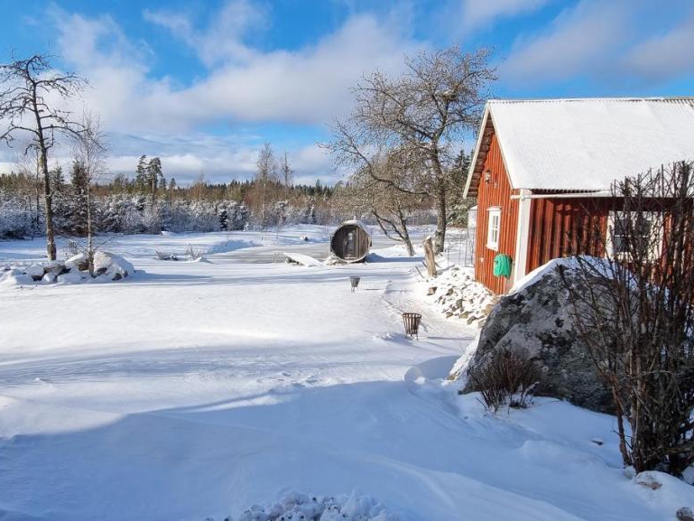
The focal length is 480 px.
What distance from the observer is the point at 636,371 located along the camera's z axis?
326cm

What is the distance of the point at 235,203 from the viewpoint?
56.3 metres

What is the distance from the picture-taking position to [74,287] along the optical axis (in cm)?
1422

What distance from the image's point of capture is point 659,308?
3.16 m

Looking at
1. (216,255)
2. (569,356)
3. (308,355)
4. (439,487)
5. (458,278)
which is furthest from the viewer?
(216,255)

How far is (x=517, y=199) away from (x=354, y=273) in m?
8.66

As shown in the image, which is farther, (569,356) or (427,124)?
(427,124)

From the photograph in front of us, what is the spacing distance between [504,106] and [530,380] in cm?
961

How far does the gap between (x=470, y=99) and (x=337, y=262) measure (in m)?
9.09

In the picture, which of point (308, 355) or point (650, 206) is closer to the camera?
point (650, 206)

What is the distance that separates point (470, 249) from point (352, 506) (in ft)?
80.3

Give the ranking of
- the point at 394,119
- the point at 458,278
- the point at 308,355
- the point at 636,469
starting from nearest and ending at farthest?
the point at 636,469 → the point at 308,355 → the point at 458,278 → the point at 394,119

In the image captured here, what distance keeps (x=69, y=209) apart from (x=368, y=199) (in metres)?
29.0

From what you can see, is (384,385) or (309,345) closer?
(384,385)

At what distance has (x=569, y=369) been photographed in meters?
5.03

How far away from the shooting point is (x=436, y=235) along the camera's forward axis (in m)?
23.9

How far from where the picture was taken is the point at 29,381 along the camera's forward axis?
16.3ft

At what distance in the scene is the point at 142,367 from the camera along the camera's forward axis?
5.90 meters

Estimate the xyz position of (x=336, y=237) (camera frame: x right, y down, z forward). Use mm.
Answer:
(-613, -1091, 23199)

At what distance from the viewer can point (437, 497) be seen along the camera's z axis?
2766 millimetres

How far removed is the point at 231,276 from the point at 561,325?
44.8ft

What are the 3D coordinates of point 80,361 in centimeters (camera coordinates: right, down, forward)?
(-375, 142, 643)

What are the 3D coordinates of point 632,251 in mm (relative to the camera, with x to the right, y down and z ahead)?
(1848, -60, 3368)
